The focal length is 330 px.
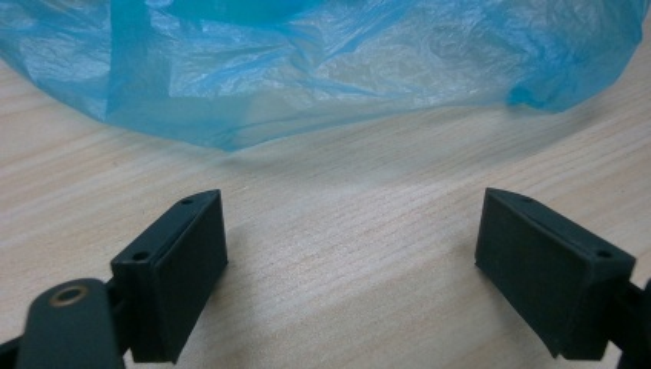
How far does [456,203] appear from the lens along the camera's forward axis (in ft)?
0.378

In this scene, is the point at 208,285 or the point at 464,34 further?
the point at 464,34

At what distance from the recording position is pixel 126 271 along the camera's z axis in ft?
0.196

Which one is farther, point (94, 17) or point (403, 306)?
point (94, 17)

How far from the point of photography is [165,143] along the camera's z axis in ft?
0.416

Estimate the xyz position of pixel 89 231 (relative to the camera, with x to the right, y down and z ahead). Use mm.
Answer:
(-78, 15, 109)

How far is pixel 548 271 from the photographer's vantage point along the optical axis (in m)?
0.069

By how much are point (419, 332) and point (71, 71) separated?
0.514ft

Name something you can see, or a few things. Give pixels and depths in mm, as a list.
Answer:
- blue plastic bag [323, 62]: 143 mm

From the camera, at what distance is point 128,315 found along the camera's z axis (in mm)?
61

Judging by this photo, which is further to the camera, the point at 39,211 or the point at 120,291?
the point at 39,211

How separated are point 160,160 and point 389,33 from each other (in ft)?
0.380

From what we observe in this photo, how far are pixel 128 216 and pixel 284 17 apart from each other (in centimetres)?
10.3

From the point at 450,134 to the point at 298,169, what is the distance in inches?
2.40

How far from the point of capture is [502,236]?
8.1 cm

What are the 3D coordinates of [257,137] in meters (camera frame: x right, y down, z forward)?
(-0.026, -0.018, 0.127)

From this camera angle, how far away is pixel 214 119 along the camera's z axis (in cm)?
12.6

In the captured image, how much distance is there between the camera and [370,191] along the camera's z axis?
11.7 cm
